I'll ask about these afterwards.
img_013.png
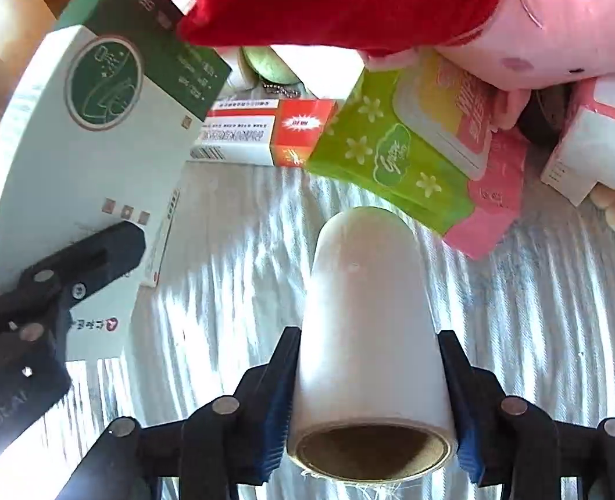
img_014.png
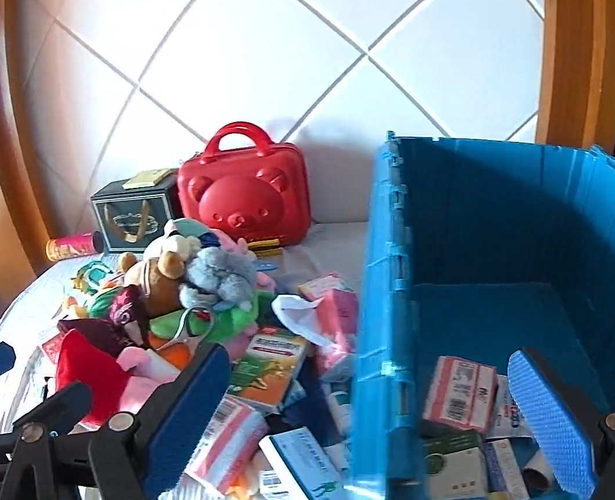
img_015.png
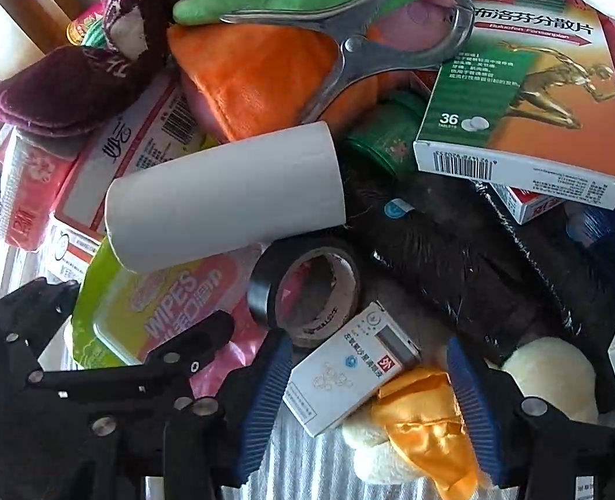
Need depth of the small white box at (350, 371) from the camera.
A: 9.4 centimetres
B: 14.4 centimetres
B
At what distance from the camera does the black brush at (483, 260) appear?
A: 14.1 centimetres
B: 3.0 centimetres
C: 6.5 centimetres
A
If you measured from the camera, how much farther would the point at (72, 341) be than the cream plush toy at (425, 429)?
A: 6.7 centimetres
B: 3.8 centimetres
B
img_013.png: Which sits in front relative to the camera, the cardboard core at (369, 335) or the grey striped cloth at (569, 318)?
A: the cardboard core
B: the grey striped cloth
A
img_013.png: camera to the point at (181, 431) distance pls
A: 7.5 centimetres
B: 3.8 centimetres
A
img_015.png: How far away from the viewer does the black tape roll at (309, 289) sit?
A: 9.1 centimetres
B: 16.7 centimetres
B
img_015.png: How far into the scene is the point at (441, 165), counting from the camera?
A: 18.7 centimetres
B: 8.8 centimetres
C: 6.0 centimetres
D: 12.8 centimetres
D
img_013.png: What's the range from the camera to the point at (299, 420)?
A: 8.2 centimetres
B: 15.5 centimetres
A
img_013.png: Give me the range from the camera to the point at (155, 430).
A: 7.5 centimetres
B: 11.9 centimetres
A
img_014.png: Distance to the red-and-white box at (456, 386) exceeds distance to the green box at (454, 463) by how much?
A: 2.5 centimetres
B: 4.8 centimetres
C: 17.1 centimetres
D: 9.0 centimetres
D
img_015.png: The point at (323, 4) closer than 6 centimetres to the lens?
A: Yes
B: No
B
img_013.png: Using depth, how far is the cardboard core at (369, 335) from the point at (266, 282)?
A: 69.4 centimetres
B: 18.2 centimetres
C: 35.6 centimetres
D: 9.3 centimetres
D
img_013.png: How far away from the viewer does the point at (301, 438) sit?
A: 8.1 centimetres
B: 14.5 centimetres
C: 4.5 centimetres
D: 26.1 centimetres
A
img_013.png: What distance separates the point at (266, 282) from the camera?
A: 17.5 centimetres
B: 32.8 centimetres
A
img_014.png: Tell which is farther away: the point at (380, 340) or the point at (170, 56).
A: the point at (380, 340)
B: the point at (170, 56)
B
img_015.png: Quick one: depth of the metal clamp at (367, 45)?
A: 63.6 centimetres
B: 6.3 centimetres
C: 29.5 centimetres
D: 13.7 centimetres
D
